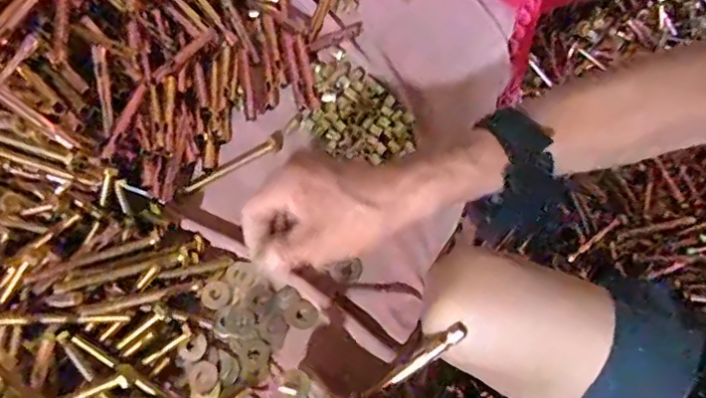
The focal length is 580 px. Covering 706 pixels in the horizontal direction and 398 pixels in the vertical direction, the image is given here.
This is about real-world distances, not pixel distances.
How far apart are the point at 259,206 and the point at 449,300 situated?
0.178 meters

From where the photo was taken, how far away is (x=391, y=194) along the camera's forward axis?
0.395 meters

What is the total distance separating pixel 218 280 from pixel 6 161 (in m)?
0.209

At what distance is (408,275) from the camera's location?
517 millimetres

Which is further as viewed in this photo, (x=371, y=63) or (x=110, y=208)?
(x=371, y=63)

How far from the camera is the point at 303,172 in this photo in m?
0.402

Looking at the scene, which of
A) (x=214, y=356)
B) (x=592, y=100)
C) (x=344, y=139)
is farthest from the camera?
(x=344, y=139)

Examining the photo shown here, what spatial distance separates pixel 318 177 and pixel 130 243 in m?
0.194

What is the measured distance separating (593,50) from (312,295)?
77.0 centimetres

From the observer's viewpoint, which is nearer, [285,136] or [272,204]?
[272,204]

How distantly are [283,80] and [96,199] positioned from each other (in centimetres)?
21.5

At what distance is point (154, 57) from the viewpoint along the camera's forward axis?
586 mm

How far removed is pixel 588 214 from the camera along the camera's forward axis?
880 mm

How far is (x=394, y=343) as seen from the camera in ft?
1.621

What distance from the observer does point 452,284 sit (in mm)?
484

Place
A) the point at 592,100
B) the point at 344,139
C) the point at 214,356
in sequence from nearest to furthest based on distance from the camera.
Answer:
the point at 592,100 → the point at 214,356 → the point at 344,139

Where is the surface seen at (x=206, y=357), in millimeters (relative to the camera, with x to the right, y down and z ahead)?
(-124, 134, 489)

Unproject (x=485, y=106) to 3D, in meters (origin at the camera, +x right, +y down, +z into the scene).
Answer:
(0.138, -0.096, 0.604)

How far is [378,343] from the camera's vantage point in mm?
485

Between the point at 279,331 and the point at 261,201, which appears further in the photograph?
the point at 279,331

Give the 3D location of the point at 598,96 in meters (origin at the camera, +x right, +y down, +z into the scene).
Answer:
(0.161, -0.067, 0.380)

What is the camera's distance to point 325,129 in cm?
57.3

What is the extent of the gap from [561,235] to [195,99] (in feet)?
1.900
